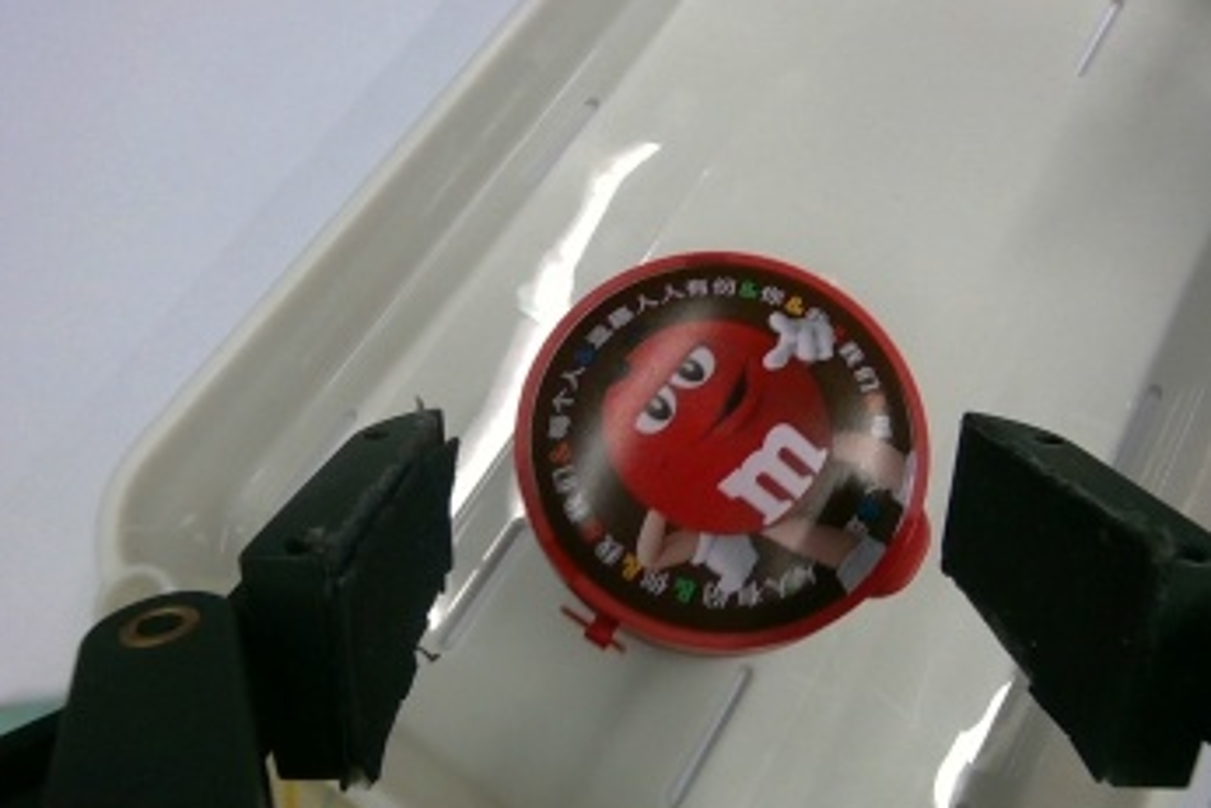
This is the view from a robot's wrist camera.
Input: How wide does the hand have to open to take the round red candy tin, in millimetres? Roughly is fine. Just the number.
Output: 62
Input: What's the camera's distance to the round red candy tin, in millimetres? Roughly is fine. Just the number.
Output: 114
